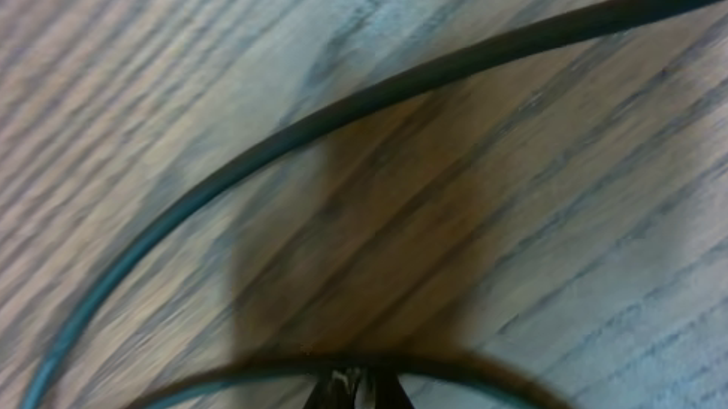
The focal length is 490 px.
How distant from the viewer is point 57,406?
11.6cm

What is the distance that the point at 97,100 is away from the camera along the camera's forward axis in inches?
3.86

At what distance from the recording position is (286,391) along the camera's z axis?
0.348 ft

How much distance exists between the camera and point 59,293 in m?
0.109

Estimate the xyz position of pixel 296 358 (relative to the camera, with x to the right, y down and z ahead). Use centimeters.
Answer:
(-1.4, 3.3, 10.4)

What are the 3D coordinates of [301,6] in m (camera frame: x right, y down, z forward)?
(-0.011, -0.036, 0.088)

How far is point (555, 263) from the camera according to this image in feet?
0.300

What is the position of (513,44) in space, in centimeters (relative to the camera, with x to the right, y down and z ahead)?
(2.6, -2.8, 8.4)

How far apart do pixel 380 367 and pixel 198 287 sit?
0.043 metres

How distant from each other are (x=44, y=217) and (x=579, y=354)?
0.116 meters

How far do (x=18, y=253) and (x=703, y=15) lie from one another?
0.143m

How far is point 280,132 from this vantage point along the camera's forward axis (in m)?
0.094

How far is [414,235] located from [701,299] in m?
0.055

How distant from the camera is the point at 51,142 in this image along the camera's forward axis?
101 mm

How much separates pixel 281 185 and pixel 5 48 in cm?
6.2

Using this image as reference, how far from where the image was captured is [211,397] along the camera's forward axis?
109 millimetres

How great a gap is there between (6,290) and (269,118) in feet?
0.249

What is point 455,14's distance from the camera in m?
0.085

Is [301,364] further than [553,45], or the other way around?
[301,364]

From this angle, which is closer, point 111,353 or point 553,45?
point 553,45
